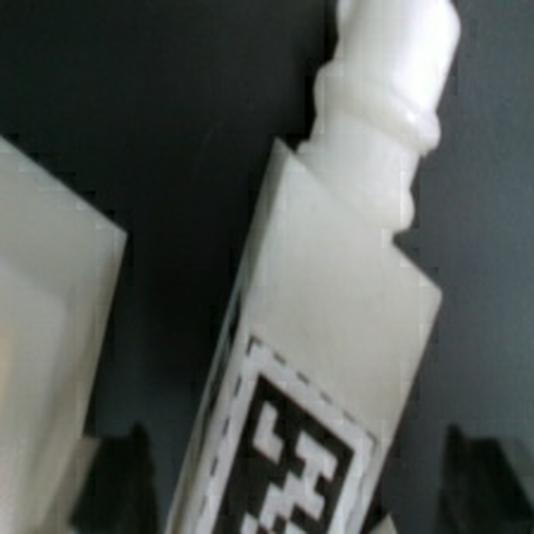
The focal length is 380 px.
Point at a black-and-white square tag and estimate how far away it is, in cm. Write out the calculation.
Position in the image: (287, 461)
Endpoints: (223, 436), (360, 477)
Size in the image = sqrt((360 - 223)**2 + (477 - 436)**2) = 143 px
Real size ~ 2.5 cm
Distance = focal length * real size / size in the image = 380 * 2.5 / 143 = 6.6 cm
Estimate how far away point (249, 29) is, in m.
0.086
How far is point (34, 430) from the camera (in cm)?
6.5
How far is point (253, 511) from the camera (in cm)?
6.9
